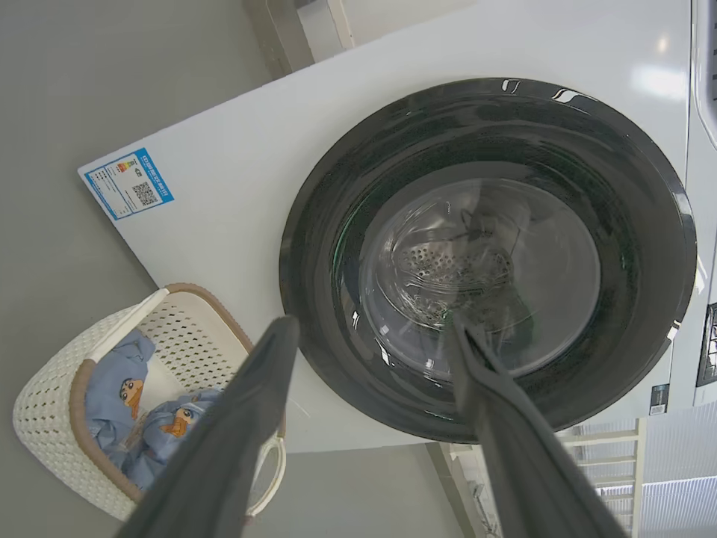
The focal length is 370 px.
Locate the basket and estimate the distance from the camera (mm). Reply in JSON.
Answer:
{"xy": [45, 418], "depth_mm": 340}

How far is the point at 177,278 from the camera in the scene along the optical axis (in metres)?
0.518

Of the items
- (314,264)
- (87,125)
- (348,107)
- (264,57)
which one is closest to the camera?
(348,107)

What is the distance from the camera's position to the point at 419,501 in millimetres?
1427

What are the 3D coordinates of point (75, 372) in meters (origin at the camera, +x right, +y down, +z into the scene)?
(-0.248, 0.091, 0.334)

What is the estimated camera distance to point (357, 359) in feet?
1.609

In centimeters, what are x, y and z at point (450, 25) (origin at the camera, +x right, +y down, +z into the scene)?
(7.9, -21.0, 30.7)

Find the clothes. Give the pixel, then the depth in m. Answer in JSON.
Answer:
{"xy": [110, 396], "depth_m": 0.395}

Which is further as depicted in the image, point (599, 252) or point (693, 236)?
point (599, 252)

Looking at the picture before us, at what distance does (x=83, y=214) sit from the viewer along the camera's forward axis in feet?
1.578

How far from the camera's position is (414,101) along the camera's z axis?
32.5cm

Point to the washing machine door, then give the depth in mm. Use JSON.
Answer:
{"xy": [352, 224], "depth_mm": 410}

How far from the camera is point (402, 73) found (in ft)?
1.090

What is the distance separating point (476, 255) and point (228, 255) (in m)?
0.318

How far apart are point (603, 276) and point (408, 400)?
29.3cm

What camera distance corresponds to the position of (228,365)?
0.536 metres

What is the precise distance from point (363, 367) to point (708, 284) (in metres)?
0.422

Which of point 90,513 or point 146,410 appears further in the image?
point 146,410

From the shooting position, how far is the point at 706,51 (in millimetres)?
281

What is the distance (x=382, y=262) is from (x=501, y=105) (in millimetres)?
234
